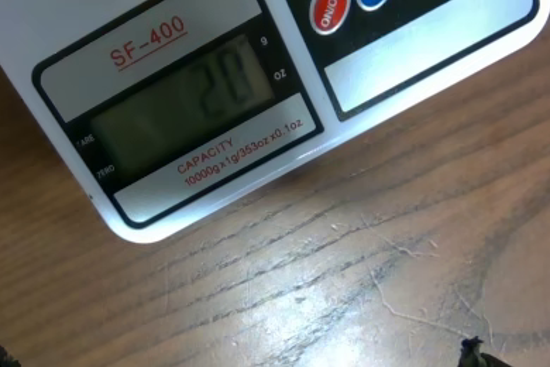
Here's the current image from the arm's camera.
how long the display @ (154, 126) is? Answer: It comes to about 5.2 centimetres.
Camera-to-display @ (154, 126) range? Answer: I'd estimate 13.6 centimetres.
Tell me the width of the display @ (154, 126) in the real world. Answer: roughly 2.1 centimetres
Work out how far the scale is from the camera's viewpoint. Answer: Looks like 13.2 centimetres.
